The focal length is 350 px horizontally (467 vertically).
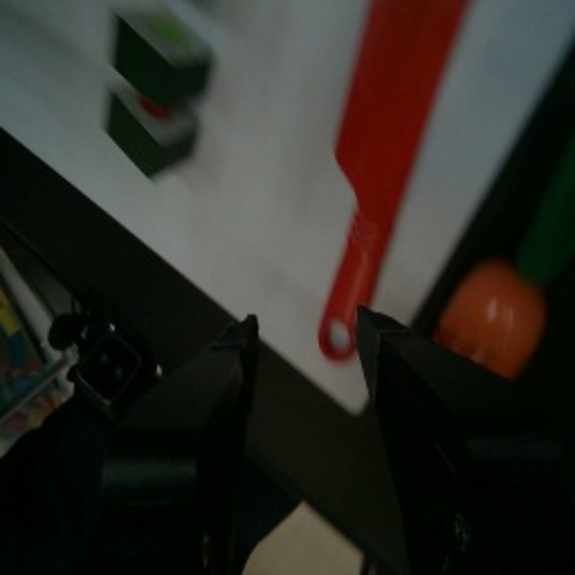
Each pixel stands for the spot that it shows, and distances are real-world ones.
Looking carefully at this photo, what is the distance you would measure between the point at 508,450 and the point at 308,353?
165 mm

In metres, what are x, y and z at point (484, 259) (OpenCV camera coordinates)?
(0.092, -0.010, 0.166)

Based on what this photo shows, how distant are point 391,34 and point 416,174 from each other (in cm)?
4.6

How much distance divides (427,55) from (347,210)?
0.064 metres

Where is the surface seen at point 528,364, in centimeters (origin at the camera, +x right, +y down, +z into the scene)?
(12.1, 2.9, 17.6)

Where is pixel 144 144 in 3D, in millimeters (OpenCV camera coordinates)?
(-76, -57, 184)

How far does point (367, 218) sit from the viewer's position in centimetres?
18.1

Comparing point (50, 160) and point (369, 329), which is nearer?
point (369, 329)

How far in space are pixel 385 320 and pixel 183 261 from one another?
0.555 feet

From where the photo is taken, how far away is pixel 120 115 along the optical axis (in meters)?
0.185

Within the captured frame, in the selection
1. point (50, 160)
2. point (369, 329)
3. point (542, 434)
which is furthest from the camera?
point (50, 160)

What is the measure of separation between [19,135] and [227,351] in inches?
11.19

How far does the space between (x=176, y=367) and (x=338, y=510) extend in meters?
0.162

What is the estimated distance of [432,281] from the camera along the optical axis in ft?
0.594

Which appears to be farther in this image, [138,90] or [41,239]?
[41,239]

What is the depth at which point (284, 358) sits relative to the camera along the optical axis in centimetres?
24.4

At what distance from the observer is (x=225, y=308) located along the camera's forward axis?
9.89 inches

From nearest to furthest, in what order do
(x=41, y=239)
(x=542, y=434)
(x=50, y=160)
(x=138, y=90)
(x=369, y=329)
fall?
(x=542, y=434) < (x=369, y=329) < (x=138, y=90) < (x=50, y=160) < (x=41, y=239)

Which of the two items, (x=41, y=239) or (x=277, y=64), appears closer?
(x=277, y=64)

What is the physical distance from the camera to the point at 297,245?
0.674ft

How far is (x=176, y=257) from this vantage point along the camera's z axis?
0.253 metres

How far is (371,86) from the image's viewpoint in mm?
156

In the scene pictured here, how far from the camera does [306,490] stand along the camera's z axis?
0.289m
